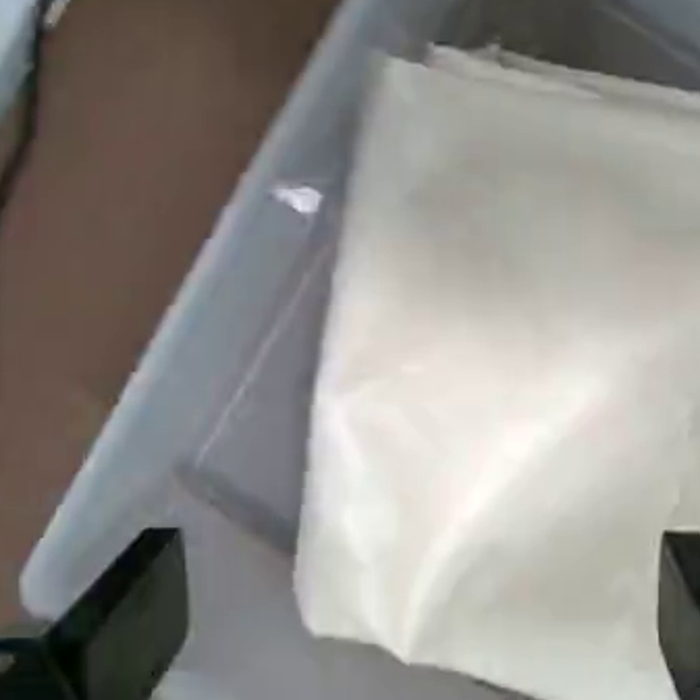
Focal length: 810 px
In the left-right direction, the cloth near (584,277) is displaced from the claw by 4.6 cm to the right.
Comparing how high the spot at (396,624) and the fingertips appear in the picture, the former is lower.
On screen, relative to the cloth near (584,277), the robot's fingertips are lower.
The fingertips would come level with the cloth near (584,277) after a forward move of 13.2 cm.
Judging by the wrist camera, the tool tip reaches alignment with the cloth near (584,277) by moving up.
